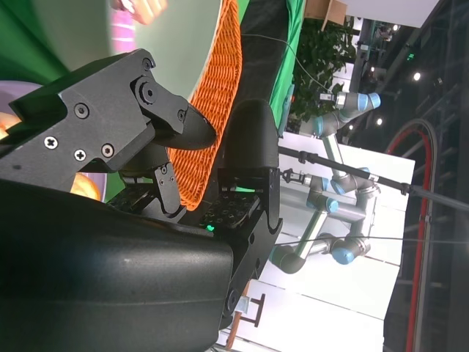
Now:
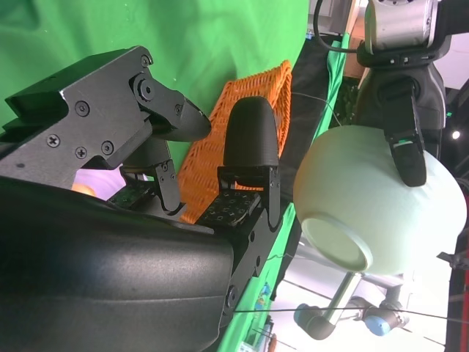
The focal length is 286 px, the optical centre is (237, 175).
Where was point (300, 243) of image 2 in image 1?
hidden
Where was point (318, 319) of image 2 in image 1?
[290, 255]
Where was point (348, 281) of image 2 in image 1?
[315, 220]
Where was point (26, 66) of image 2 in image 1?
out of view
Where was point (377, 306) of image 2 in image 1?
[343, 239]
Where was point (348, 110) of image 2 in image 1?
[314, 56]
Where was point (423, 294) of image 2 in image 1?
[382, 225]
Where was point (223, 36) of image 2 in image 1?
out of view
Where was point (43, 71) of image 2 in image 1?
out of view
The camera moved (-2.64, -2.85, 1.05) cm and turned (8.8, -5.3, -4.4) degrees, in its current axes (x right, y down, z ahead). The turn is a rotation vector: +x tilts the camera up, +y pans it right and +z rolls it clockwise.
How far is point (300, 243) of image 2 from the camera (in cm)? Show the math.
In image 1: hidden, so can't triangulate
Depth by eye: about 167.7 cm
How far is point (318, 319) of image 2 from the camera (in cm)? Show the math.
In image 1: (290, 255)
Lens distortion: small
Corrected for the turn = (290, 255) rotated by (-8.8, 5.3, 4.4) degrees = (313, 313)
Parallax in y = 313 - 319 = -6 px, too small to triangulate
Depth by eye: about 134.0 cm
